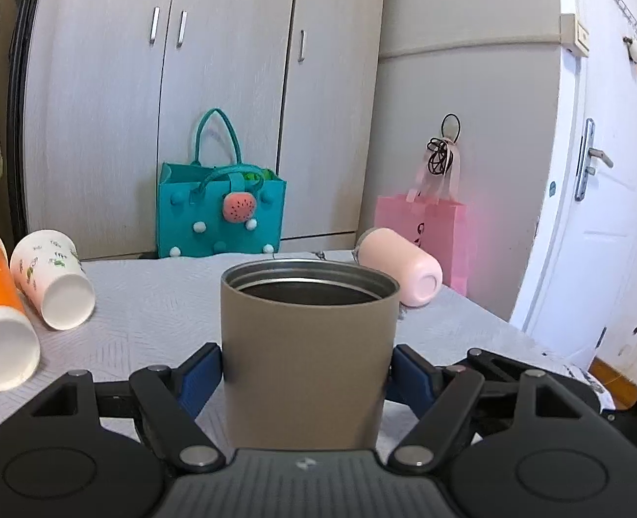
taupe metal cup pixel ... (307,354)
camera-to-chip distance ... not found
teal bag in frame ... yes
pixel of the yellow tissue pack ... not in this picture
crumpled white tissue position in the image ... crumpled white tissue not found
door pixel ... (594,158)
